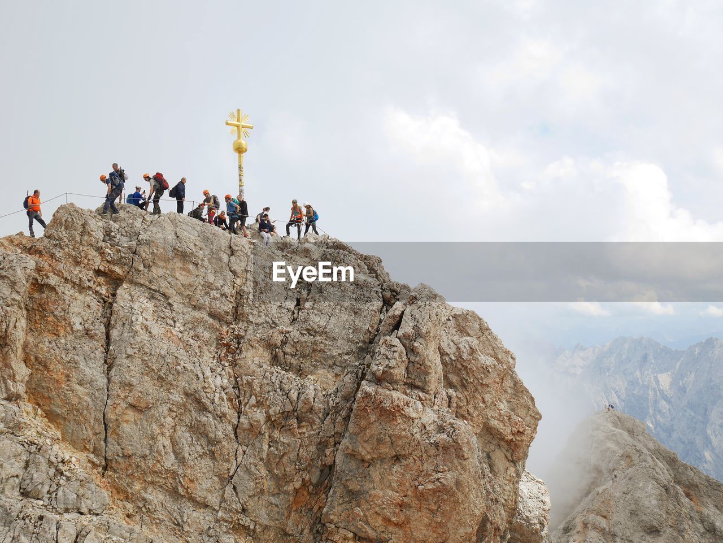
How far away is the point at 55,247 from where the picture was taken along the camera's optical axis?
2127cm

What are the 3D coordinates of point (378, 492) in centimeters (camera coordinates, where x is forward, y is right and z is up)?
(1988, 63, -808)

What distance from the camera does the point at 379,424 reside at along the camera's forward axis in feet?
66.2

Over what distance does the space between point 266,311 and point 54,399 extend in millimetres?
8530

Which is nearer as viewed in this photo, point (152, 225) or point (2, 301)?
point (2, 301)

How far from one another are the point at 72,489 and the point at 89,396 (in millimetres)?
3274

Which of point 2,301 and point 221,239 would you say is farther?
point 221,239

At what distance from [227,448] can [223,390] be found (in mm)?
2185

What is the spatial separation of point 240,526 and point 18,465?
7.80 meters

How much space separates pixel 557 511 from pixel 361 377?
126ft

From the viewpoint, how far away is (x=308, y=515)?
20672mm

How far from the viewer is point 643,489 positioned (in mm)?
40375

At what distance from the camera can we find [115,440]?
1981cm

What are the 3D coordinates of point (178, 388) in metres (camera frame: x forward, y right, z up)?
(20.86, -7.02, -4.49)

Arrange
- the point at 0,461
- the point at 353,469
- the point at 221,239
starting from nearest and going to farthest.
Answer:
the point at 0,461 < the point at 353,469 < the point at 221,239

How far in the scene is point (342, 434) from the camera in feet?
69.1

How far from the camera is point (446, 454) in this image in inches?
779

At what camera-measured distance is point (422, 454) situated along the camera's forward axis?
19.9 metres

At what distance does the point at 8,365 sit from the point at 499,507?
19.0 m

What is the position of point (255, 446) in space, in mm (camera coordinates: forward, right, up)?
(21031, -4101, -6781)

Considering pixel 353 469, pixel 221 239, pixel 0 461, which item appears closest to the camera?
pixel 0 461

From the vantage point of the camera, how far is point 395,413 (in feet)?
66.0
